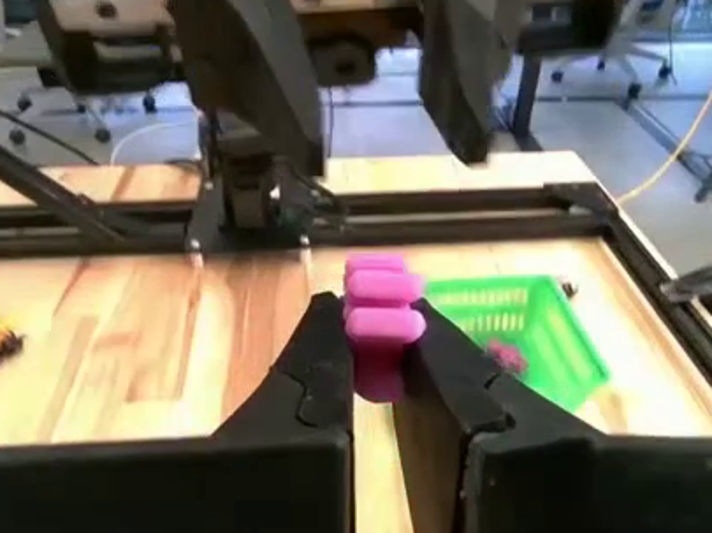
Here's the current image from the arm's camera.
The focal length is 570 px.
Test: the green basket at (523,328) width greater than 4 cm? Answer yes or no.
Yes
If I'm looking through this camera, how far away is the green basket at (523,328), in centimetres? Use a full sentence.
The estimated depth of the green basket at (523,328) from the camera is 47.7 cm.
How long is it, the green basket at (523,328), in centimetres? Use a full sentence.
The real-world length of the green basket at (523,328) comes to approximately 12.6 cm.
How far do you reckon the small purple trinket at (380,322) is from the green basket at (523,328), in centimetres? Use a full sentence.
In the real scene, the small purple trinket at (380,322) and the green basket at (523,328) are separated by 42.3 cm, point to point.
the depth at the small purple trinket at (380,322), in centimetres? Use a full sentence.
The scene depth at the small purple trinket at (380,322) is 9.0 cm.
